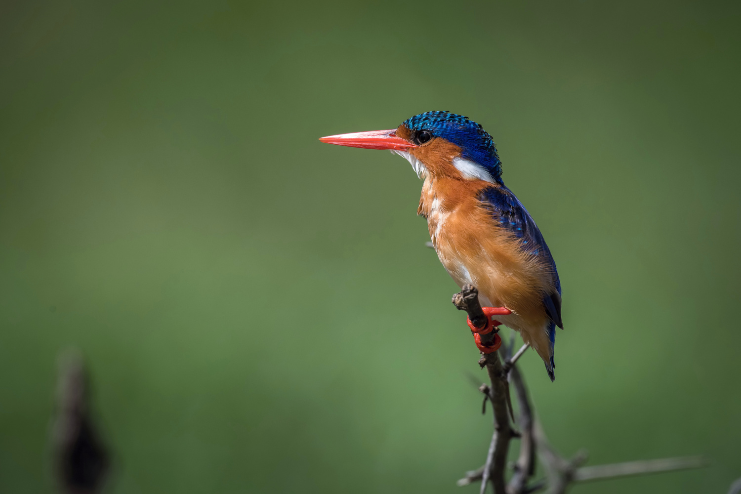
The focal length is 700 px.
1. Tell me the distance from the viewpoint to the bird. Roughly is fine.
225 millimeters
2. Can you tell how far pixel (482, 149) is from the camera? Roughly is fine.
238 millimeters
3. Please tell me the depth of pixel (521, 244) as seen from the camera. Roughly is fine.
225 millimeters
